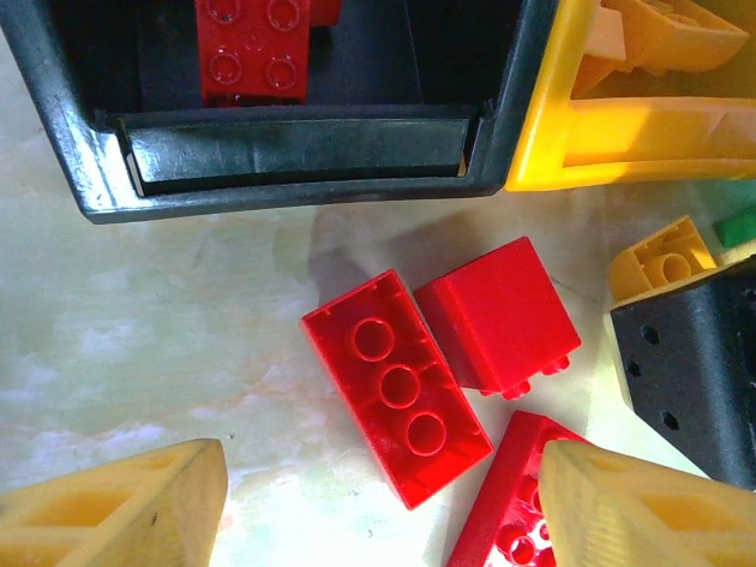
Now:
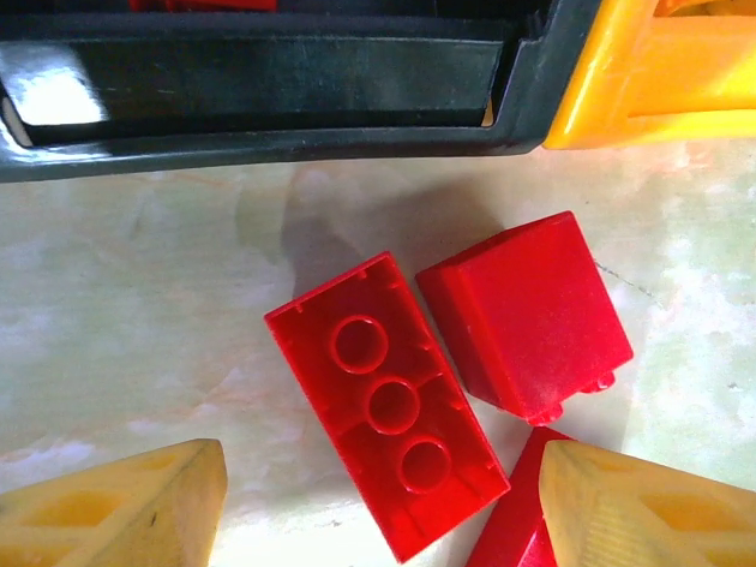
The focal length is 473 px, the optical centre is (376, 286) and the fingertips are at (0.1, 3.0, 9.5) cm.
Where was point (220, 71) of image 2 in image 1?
[273, 143]
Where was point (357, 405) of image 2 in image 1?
[372, 386]
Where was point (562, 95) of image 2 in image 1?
[513, 154]
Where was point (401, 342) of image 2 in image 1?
[404, 339]
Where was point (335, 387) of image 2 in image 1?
[355, 372]
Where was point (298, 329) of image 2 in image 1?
[326, 328]
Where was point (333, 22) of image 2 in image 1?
[351, 109]
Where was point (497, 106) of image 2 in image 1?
[467, 162]
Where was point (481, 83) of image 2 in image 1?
[455, 147]
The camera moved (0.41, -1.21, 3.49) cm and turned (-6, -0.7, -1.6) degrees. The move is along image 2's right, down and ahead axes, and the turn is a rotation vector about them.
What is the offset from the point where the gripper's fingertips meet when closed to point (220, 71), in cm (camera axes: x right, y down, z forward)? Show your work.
Same point in image 1: (273, 143)
Lens distortion: small
Corrected for the turn = (273, 143) rotated by (6, 0.7, 1.6) degrees = (280, 85)
Shift in x = 280 − 220 = 60 px
Pixels from centre = 280 − 376 = -96 px
Depth = (focal length × move right − pixels from centre × move ahead) / shift = (473 × 0.41 − (-96) × 3.49) / 60 = (193.93 − (-335.04)) / 60 = 528.97 / 60 = 8.8 cm
Right of the camera = (x − centre x) × depth / focal length = (220 − 376) × 8.8 / 473 = -2.9 cm
Down from the camera = (y − centre y) × depth / focal length = (71 − 286) × 8.8 / 473 = -4.0 cm
From the fingertips = (right, down, depth) − fingertips = (-2.9, -4.0, 8.8) − (0.1, 3.0, 9.5) = (-3.0, -7.0, -0.7) cm
Between the fingers? no
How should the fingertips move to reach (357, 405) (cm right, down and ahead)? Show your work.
Same point in image 1: (372, 386)
Lens distortion: small
Corrected for the turn = (372, 386) rotated by (6, 0.7, 1.6) degrees = (376, 335)
Shift in y = 335 − 405 = -70 px
Pixels from centre = 335 − 286 = 49 px
Depth = (focal length × move down − pixels from centre × move ahead) / shift = (473 × (-1.21) − 49 × 3.49) / (-70) = (-572.33 − 171.01) / (-70) = -743.34 / (-70) = 10.6 cm
Right of the camera = (x − centre x) × depth / focal length = (357 − 376) × 10.6 / 473 = -0.4 cm
Down from the camera = (y − centre y) × depth / focal length = (405 − 286) × 10.6 / 473 = 2.7 cm
From the fingertips = (right, down, depth) − fingertips = (-0.4, 2.7, 10.6) − (0.1, 3.0, 9.5) = (-0.5, -0.3, 1.1) cm
Between the fingers? maybe
